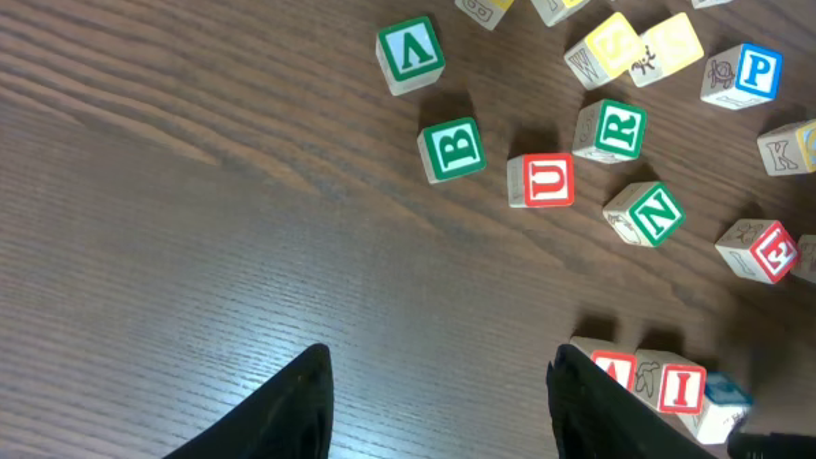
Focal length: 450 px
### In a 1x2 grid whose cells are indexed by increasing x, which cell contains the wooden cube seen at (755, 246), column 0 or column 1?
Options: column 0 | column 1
column 1

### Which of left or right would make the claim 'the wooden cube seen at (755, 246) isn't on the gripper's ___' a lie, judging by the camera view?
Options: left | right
right

